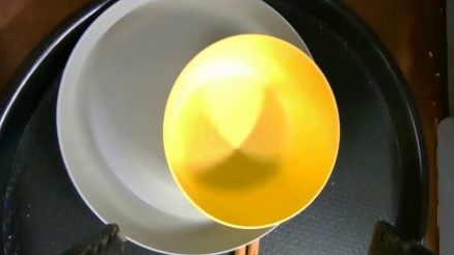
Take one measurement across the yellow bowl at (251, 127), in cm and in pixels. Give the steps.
Physical span ~ 12.1 cm
Edges: (251, 34), (251, 228)
Span in pixels = 228 - 34 = 194 px
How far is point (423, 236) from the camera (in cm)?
32.9
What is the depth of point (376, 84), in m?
0.326
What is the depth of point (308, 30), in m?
0.295
